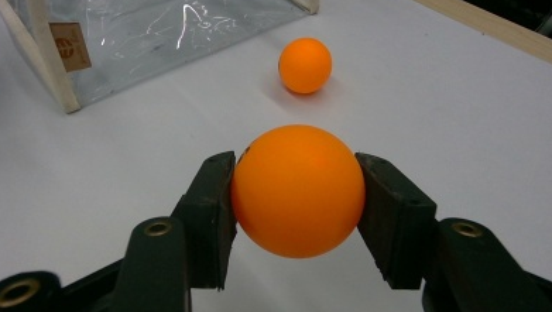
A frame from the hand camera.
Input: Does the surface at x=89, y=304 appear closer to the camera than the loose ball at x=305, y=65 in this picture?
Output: yes
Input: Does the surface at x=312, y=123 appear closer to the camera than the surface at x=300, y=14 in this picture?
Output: yes
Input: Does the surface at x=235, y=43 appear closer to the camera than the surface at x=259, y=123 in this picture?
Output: no
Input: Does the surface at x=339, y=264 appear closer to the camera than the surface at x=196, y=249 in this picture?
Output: no
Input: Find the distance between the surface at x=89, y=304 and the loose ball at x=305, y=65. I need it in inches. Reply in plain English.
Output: Somewhere around 7.5 inches.
